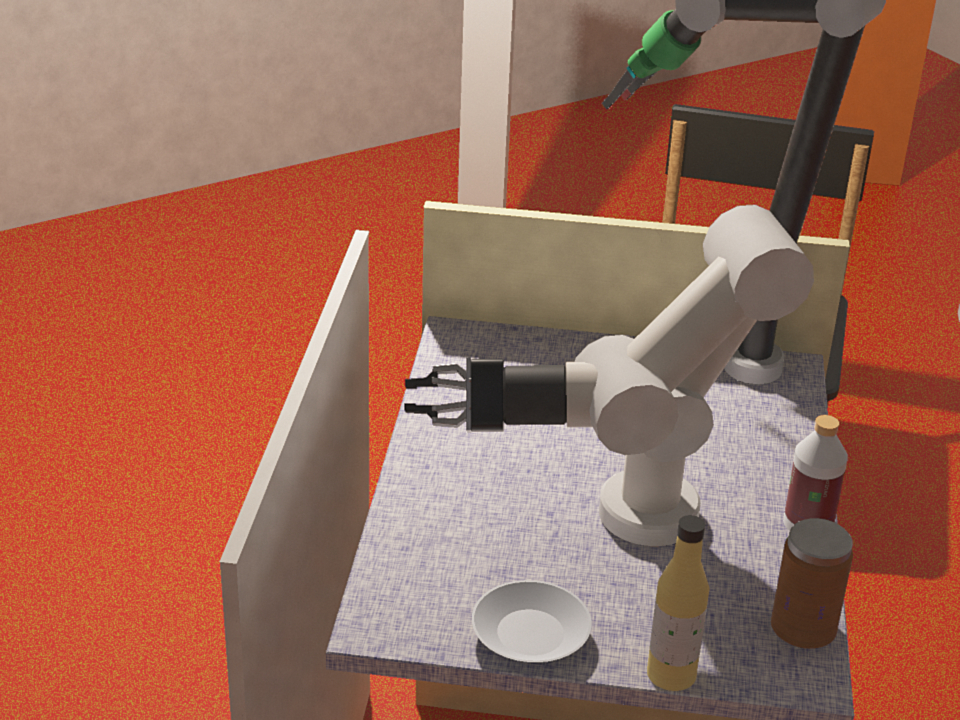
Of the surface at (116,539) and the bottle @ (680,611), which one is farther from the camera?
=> The surface at (116,539).
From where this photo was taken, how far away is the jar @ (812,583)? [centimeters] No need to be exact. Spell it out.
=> One hundred ninety-two centimetres.
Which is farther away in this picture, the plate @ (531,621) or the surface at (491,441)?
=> The surface at (491,441).
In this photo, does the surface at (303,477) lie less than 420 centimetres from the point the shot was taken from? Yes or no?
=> Yes.
